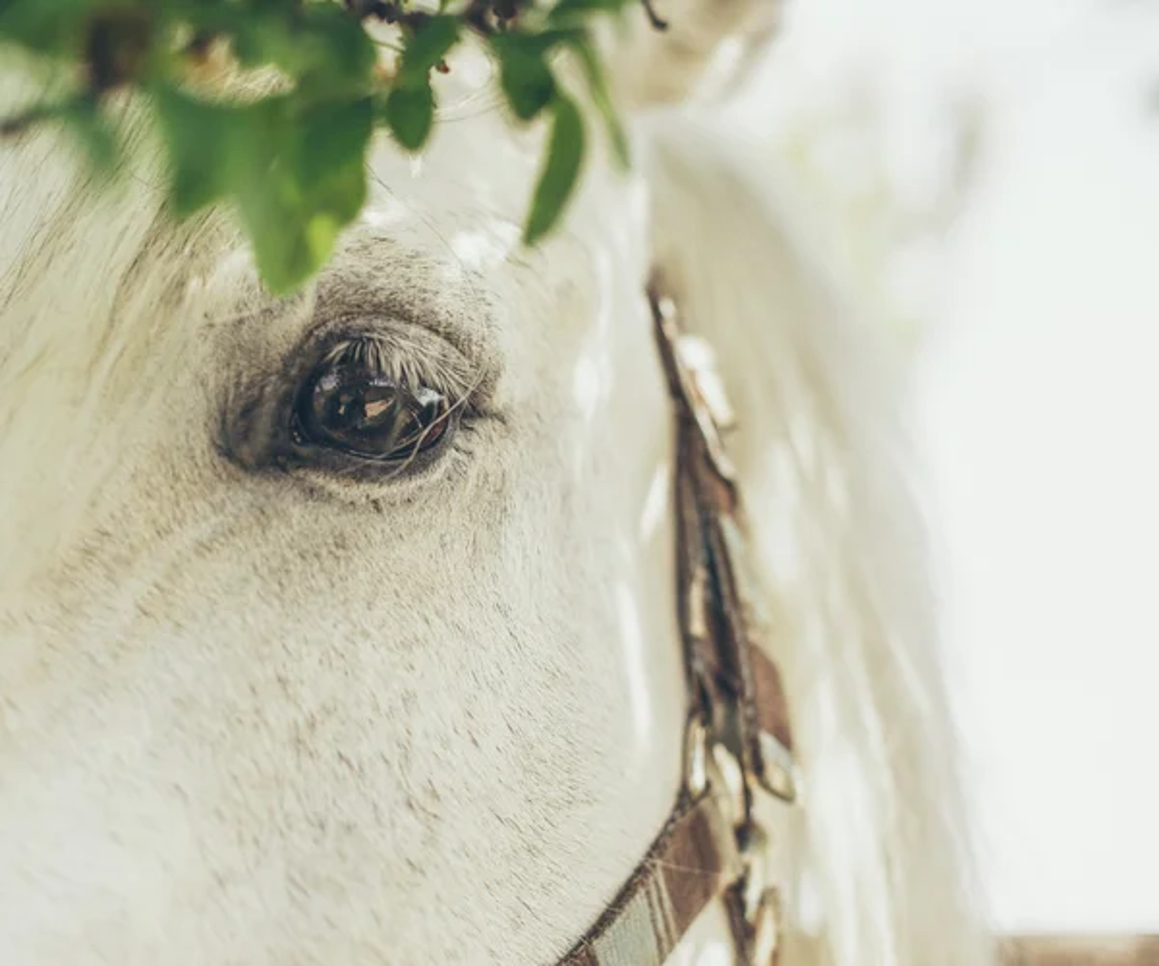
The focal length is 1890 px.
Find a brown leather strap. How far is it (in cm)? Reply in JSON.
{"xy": [719, 584], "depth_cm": 63.0}
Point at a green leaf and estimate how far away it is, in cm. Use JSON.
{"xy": [292, 196], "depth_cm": 42.5}
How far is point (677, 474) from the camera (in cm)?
64.9
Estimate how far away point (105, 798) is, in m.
0.50
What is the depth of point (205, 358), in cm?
52.5
